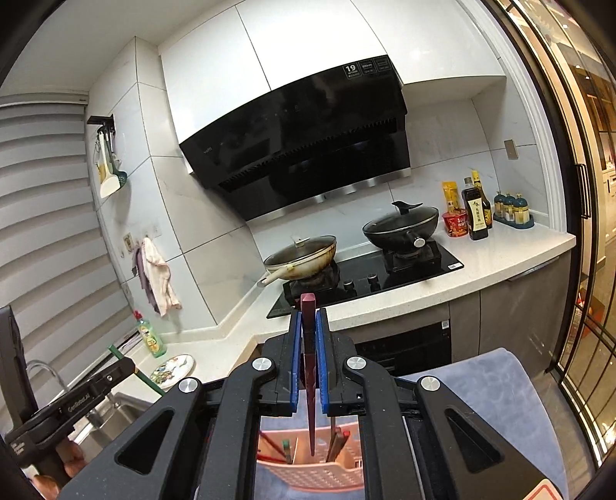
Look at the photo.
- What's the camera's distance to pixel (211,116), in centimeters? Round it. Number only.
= 77
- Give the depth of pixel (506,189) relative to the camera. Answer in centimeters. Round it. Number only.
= 91
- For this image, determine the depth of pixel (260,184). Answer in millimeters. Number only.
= 1069
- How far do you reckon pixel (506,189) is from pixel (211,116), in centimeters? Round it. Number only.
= 146
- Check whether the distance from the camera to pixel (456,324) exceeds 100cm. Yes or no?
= no
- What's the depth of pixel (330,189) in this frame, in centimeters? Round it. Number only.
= 110
